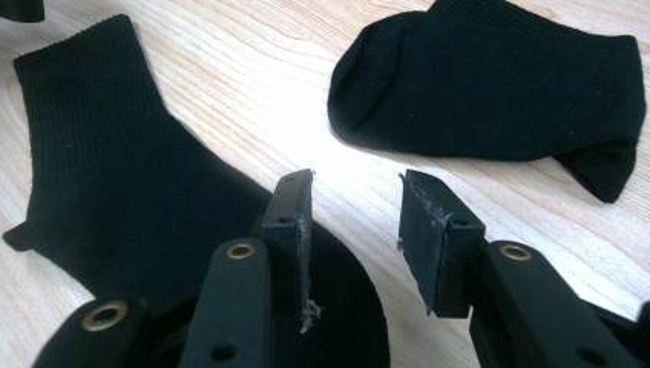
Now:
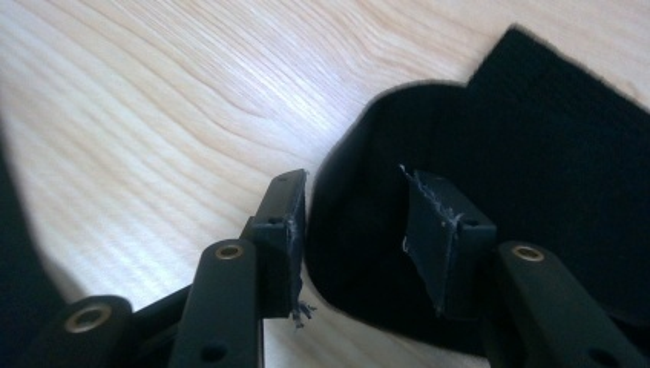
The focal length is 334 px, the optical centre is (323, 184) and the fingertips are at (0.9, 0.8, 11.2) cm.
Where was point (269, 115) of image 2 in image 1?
[307, 39]
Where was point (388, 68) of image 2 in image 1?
[384, 10]
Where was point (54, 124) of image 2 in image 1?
[175, 51]
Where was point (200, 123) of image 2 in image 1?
[264, 46]
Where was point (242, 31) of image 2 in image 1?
out of view
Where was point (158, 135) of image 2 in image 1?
[238, 53]
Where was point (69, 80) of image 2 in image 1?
[184, 29]
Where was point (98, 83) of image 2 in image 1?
[201, 29]
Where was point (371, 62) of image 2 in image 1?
[373, 7]
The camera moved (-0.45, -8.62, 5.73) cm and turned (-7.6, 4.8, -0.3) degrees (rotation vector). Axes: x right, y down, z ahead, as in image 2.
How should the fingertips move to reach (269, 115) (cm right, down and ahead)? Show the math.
In image 1: (307, 39)
Lens distortion: small
With the camera's turn undone = (307, 39) rotated by (7.6, -4.8, 0.3) degrees = (278, -19)
Parallax in y = -19 - 115 = -134 px
Pixels from centre = -19 - 184 = -203 px
Depth = (focal length × move down - pixels from centre × move ahead) / parallax = (334 × (-8.62) - (-203) × 5.73) / (-134) = (-2879.08 - (-1163.19)) / (-134) = -1715.89 / (-134) = 12.8 cm
Right of the camera = (x - centre x) × depth / focal length = (269 - 323) × 12.8 / 334 = -2.1 cm
Down from the camera = (y - centre y) × depth / focal length = (115 - 184) × 12.8 / 334 = -2.6 cm
From the fingertips = (right, down, depth) - fingertips = (-2.1, -2.6, 12.8) - (0.9, 0.8, 11.2) = (-3.0, -3.4, 1.6) cm
Would closing now pinch that exact spot? no
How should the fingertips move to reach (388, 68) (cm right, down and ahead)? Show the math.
In image 1: (384, 10)
Lens distortion: small
With the camera's turn undone = (384, 10) rotated by (7.6, -4.8, 0.3) degrees = (360, -48)
Parallax in y = -48 - 68 = -116 px
Pixels from centre = -48 - 184 = -232 px
Depth = (focal length × move down - pixels from centre × move ahead) / parallax = (334 × (-8.62) - (-232) × 5.73) / (-116) = (-2879.08 - (-1329.36)) / (-116) = -1549.72 / (-116) = 13.4 cm
Right of the camera = (x - centre x) × depth / focal length = (388 - 323) × 13.4 / 334 = 2.6 cm
Down from the camera = (y - centre y) × depth / focal length = (68 - 184) × 13.4 / 334 = -4.7 cm
From the fingertips = (right, down, depth) - fingertips = (2.6, -4.7, 13.4) - (0.9, 0.8, 11.2) = (1.7, -5.5, 2.2) cm
Would closing now pinch that exact spot? no
